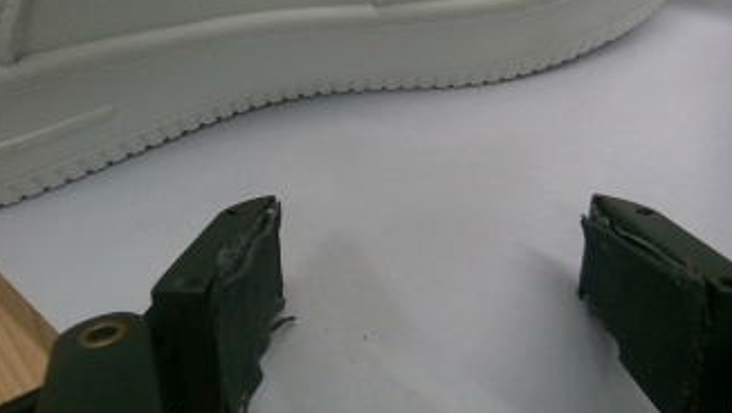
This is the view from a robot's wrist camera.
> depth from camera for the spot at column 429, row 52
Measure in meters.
The camera is separated from the spot at column 429, row 52 by 0.134 m.
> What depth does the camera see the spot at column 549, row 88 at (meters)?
The estimated depth of the spot at column 549, row 88 from the camera is 0.147 m.
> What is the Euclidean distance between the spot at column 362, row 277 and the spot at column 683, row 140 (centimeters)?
The actual distance between the spot at column 362, row 277 and the spot at column 683, row 140 is close to 9.7 cm.
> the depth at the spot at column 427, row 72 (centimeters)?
Seen from the camera, the spot at column 427, row 72 lies at a depth of 14.0 cm.
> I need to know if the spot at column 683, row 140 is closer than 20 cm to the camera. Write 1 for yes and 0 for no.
1
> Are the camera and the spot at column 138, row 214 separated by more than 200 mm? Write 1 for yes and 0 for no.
0
